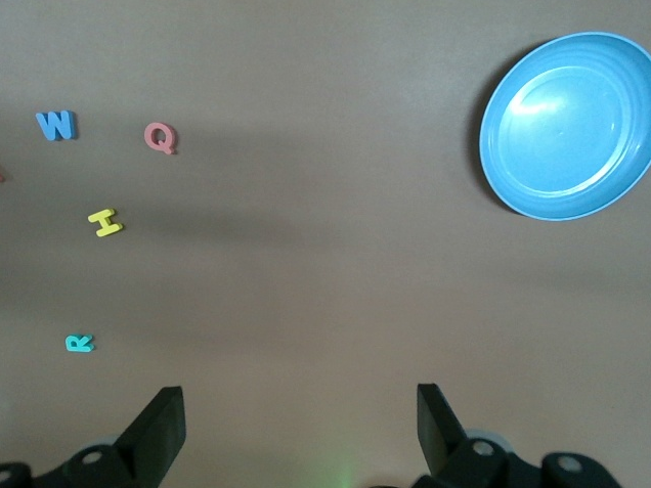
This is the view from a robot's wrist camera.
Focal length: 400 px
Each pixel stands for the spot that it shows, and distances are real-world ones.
| point 12,251 to point 590,317 dist | 77.1 cm |
| distance between point 444,453 and point 226,339 | 47.6 cm |
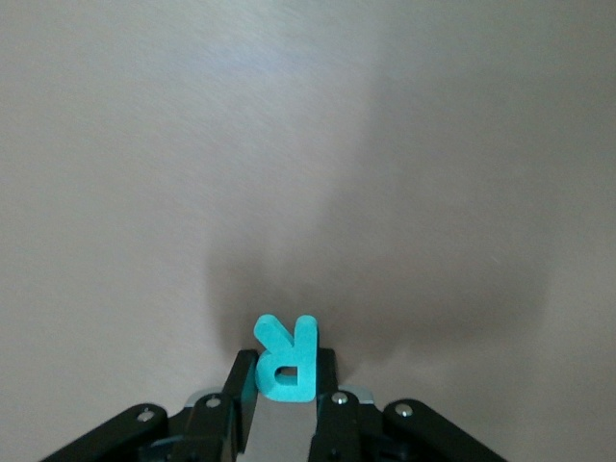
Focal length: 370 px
| point 303,257 to point 152,310 dist | 6.9 cm |
| distance between point 255,379 and point 445,414 | 8.4 cm |
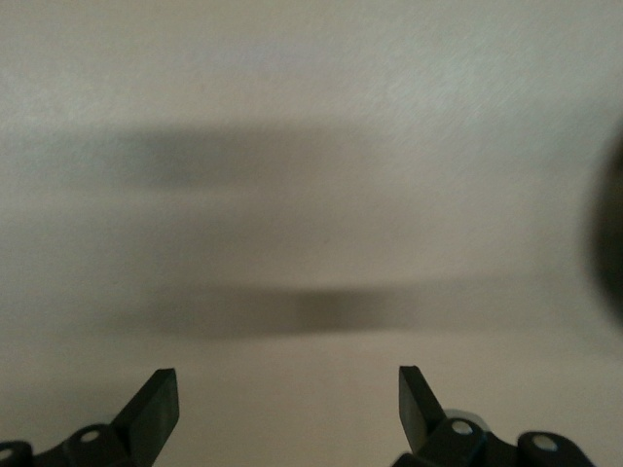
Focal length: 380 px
| point 477,379 to point 553,354 dist | 4.7 cm |
| distance between point 435,75 and point 275,385 | 20.1 cm |
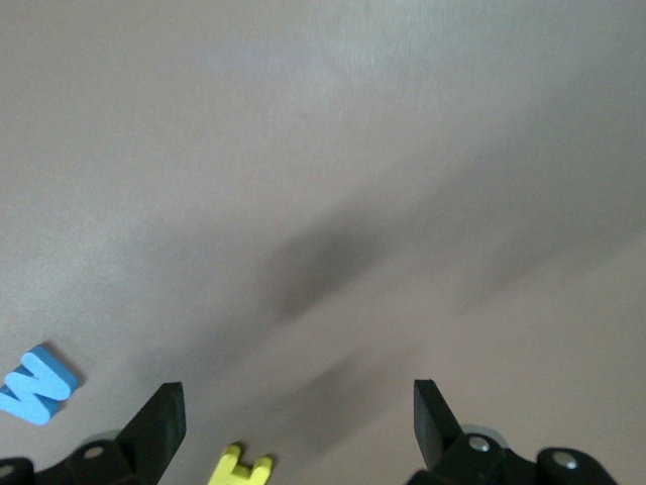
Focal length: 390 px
| point 167,256 to point 167,395 dist | 8.5 cm |
| distance between point 279,265 and point 131,82 | 11.3 cm |
